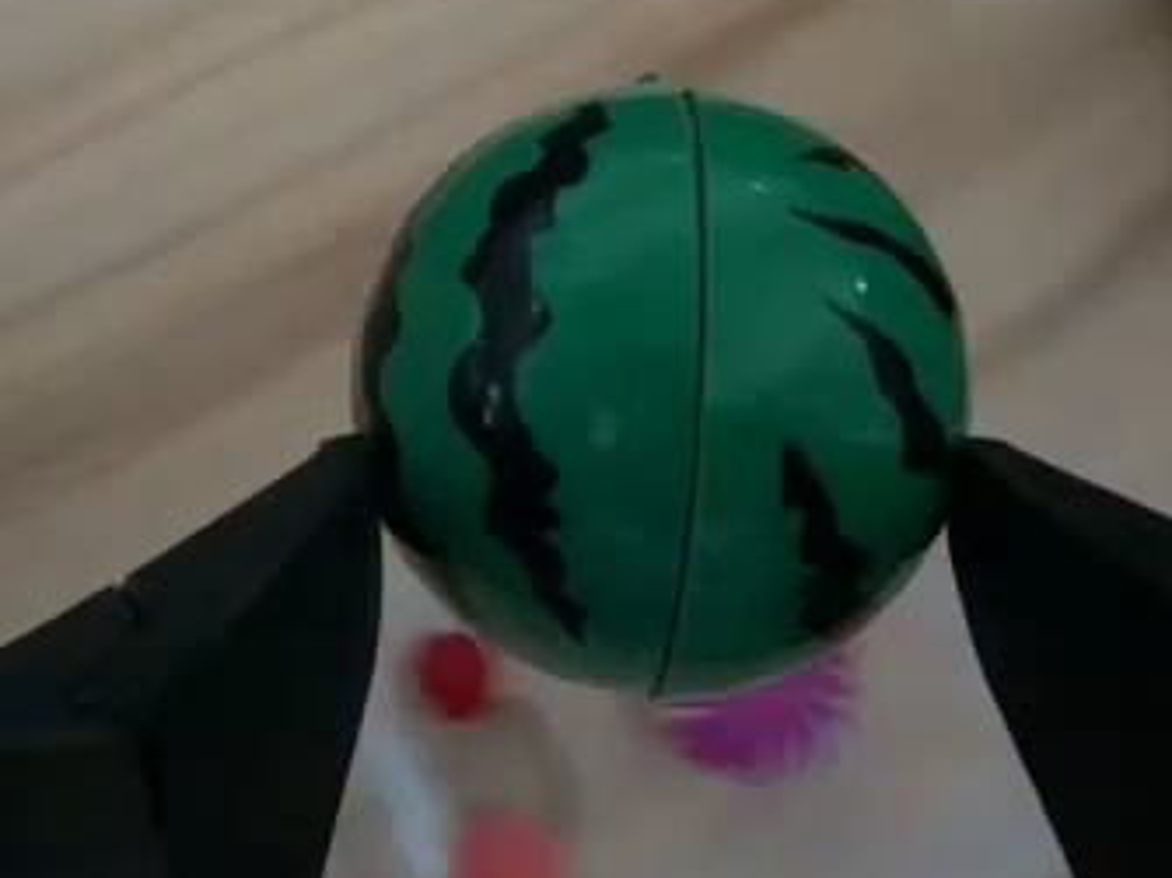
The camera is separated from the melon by 0.09 m.
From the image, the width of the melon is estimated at 0.05 m.
